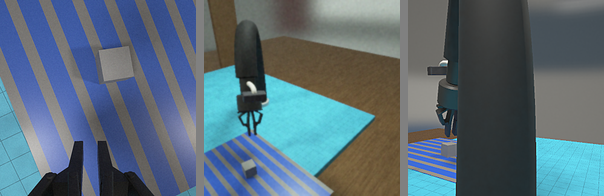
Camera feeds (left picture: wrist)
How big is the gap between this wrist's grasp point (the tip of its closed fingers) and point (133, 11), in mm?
202

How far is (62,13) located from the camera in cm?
23.9

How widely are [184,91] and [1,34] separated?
26.5 centimetres

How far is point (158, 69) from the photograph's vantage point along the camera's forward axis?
0.839 ft

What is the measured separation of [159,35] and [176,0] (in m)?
0.06

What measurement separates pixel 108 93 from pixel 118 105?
0.02 meters

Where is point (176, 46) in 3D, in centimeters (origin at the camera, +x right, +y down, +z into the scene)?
(11.5, -7.5, 26.0)

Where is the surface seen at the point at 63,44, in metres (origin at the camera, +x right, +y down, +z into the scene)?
(-0.047, -0.072, 0.238)

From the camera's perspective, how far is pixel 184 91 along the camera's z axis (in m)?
0.26

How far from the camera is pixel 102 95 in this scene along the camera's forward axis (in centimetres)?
24.4

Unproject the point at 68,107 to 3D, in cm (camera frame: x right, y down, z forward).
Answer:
(-4.0, 1.2, 23.7)

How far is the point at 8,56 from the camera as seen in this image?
0.23 m

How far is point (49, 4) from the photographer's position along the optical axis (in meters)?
0.24

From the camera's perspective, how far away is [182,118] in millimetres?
259

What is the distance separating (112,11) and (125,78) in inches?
4.13

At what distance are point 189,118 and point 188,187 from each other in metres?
0.10

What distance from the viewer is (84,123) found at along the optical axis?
0.785 feet

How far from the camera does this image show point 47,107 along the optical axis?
233 mm

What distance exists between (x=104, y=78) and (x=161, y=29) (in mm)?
124
